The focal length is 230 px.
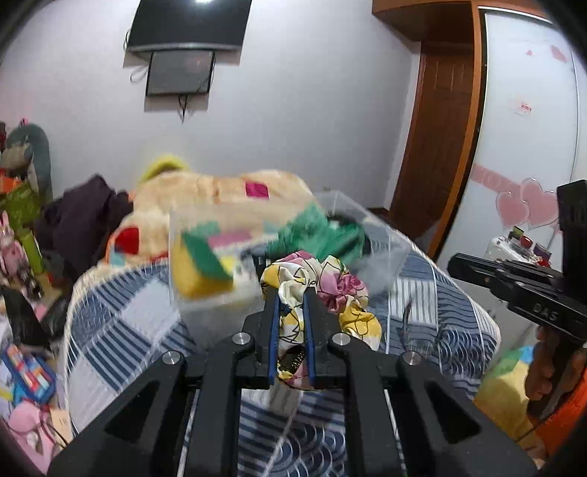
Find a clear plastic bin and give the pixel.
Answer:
(202, 316)

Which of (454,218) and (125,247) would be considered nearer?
(125,247)

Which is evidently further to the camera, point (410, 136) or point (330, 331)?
point (410, 136)

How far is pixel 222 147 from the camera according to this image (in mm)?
1385

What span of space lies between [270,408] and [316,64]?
72.61 inches

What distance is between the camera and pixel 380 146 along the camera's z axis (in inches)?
78.19

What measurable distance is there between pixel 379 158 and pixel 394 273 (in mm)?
2101

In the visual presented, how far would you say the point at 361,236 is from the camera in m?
0.203

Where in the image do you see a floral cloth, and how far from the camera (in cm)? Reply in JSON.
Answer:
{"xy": [329, 291], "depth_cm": 13.1}

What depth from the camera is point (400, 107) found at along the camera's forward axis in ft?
6.049

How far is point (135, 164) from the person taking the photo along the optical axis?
1153 millimetres

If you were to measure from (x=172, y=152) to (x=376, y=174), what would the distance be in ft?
6.029

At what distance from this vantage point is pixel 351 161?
191.6 cm

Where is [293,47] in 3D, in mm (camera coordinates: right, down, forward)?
(2, -1323, 1184)

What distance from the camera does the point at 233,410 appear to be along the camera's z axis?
0.156 ft

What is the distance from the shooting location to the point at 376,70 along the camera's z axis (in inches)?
60.05

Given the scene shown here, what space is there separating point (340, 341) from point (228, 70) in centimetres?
156.5

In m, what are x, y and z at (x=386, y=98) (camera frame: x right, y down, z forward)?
(0.868, -1.299, 1.727)

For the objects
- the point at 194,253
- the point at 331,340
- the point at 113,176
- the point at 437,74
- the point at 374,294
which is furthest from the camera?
the point at 437,74

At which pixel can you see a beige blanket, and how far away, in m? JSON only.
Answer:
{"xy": [217, 189], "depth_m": 0.721}

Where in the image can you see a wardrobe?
(528, 107)
